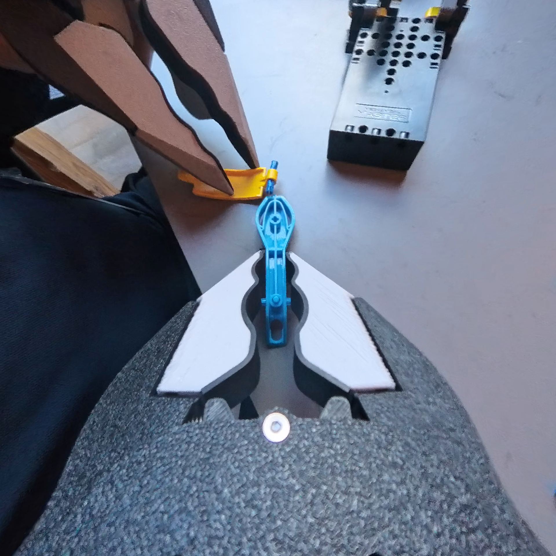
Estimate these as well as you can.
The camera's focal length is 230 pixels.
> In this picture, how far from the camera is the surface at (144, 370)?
The distance between the lens and the surface at (144, 370) is 0.068 meters.
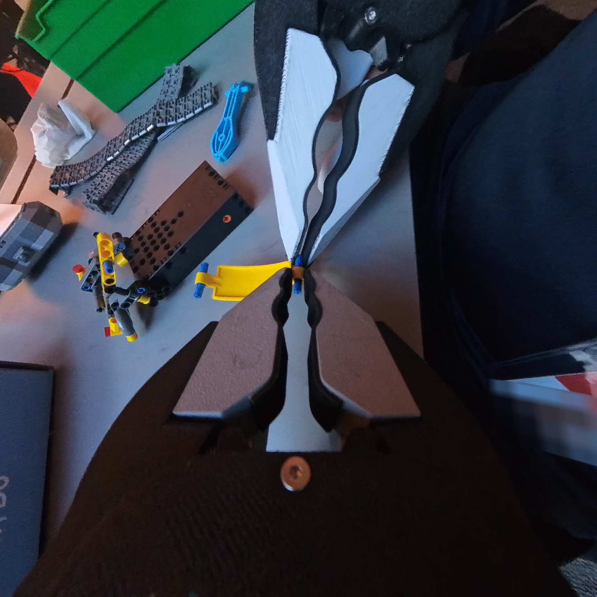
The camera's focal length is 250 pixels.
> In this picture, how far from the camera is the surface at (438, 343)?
The distance between the lens and the surface at (438, 343) is 0.197 meters.
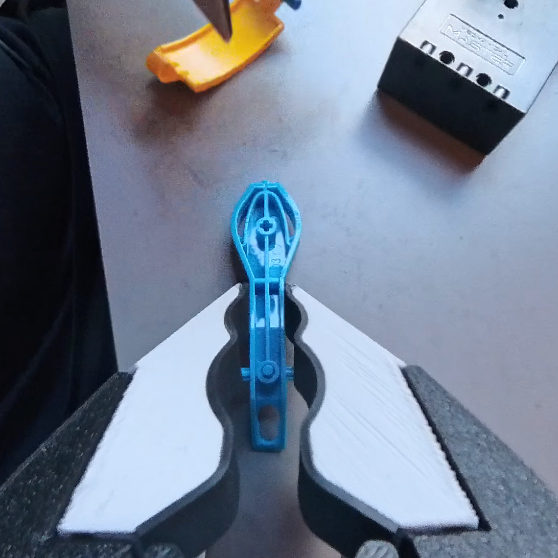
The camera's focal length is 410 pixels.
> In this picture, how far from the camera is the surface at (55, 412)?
The distance between the lens and the surface at (55, 412) is 0.191 meters.
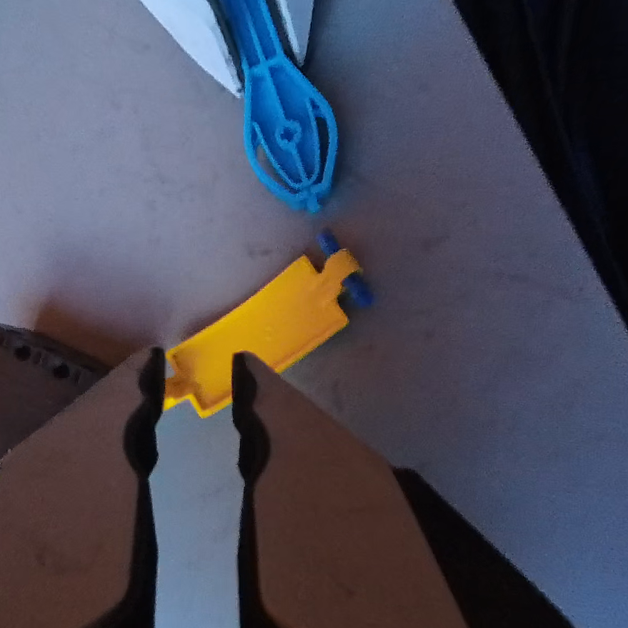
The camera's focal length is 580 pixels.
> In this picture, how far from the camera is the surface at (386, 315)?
The distance between the lens and the surface at (386, 315) is 0.172 meters.
